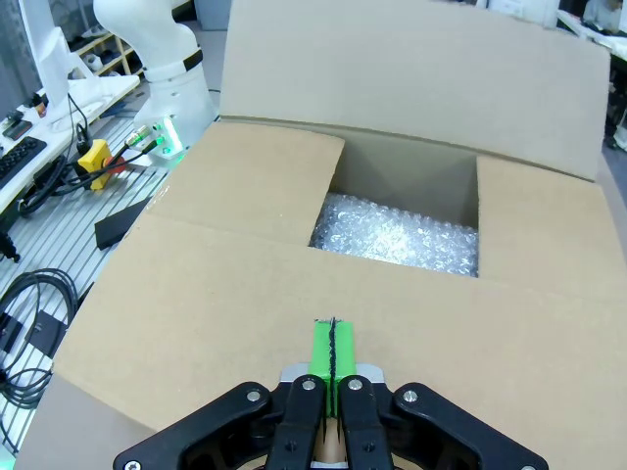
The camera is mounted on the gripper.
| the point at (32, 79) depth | 1815 millimeters. |
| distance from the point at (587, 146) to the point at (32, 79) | 3014 millimeters. |
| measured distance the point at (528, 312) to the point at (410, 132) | 169 millimeters. |
